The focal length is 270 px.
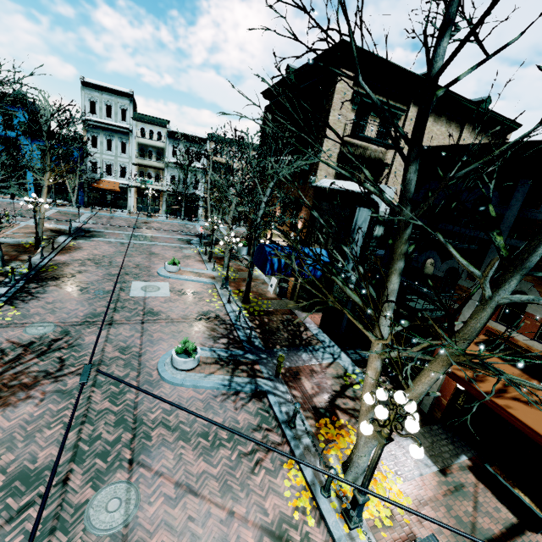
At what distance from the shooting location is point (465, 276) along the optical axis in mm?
9242

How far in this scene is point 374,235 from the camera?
11750mm

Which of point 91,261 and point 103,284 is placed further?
point 91,261

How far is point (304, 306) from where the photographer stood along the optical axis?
16.7 meters

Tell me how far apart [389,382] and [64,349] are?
12972 mm

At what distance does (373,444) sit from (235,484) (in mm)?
3573

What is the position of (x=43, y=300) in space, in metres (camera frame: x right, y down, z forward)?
(-10.86, 1.39, 12.94)

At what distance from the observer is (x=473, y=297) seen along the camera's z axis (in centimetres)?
884

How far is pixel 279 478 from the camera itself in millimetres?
7062

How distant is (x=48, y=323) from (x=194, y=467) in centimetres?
906

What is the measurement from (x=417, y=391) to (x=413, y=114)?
16.5m

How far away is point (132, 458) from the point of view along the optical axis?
6.89 metres

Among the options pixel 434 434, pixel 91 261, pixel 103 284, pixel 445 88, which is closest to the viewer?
pixel 445 88

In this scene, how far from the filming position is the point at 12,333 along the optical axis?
410 inches

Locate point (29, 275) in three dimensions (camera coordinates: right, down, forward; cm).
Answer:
(-1306, 25, 1464)

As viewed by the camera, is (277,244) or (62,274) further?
(62,274)

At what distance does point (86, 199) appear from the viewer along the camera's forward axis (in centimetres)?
3500

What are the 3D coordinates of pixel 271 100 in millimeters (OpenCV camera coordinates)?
(35, -14079, 22359)

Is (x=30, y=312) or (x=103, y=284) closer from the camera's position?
(x=30, y=312)

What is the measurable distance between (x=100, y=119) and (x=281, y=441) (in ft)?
130

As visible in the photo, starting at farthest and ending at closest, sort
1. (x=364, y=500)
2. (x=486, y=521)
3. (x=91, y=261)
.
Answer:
(x=91, y=261) → (x=486, y=521) → (x=364, y=500)

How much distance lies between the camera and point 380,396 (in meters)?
5.59

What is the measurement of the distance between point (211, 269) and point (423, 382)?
1700cm
